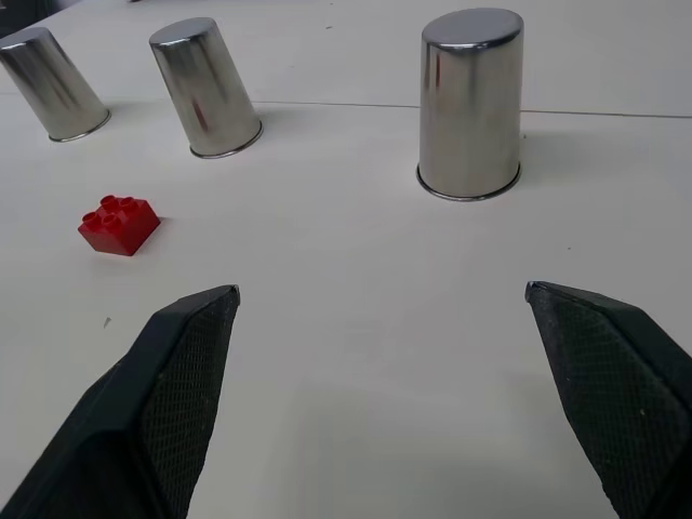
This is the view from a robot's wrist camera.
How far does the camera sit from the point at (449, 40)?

18.9 cm

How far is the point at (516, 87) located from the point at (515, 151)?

3.6 cm

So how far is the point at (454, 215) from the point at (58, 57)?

36.0 cm

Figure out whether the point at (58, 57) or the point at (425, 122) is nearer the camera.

the point at (425, 122)

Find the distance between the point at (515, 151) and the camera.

22.5 cm

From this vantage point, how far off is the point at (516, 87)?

20.1 cm

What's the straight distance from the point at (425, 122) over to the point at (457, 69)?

3.4 cm

